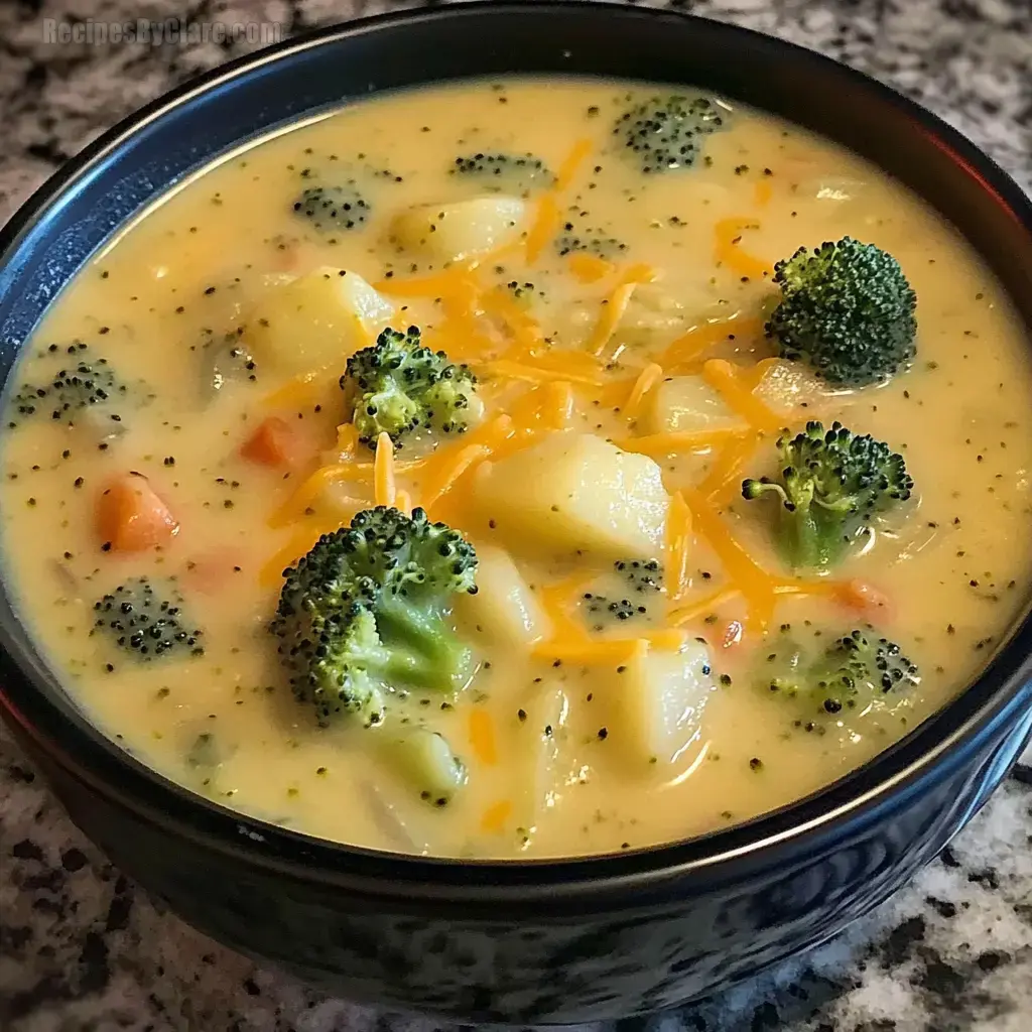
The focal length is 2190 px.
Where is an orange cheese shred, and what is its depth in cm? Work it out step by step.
Pixel: (735, 561)
Endpoints: (689, 490), (770, 620)
Span in pixels = √((770 - 689)² + (620 - 490)²) = 153 px
Real span ≈ 2.3 cm
Depth = focal length · real span / span in pixels = 2190 · 2.3 / 153 = 32.9 cm
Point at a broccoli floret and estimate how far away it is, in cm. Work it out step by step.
Pixel: (374, 613)
Endpoints: (305, 701), (441, 524)
Span in pixels = √((441 - 305)² + (701 - 524)²) = 223 px
Real span ≈ 3.3 cm
Depth = focal length · real span / span in pixels = 2190 · 3.3 / 223 = 32.4 cm
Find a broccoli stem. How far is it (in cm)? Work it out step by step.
Pixel: (423, 641)
Endpoints: (381, 599), (460, 676)
Span in pixels = √((460 - 381)² + (676 - 599)²) = 110 px
Real span ≈ 1.6 cm
Depth = focal length · real span / span in pixels = 2190 · 1.6 / 110 = 31.9 cm
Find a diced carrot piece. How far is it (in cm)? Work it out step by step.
Pixel: (133, 516)
Endpoints: (102, 491), (167, 541)
Span in pixels = √((167 - 102)² + (541 - 491)²) = 82 px
Real span ≈ 1.3 cm
Depth = focal length · real span / span in pixels = 2190 · 1.3 / 82 = 34.7 cm
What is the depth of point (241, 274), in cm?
39.1
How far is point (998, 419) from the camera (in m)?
0.357
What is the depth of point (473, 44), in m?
0.427
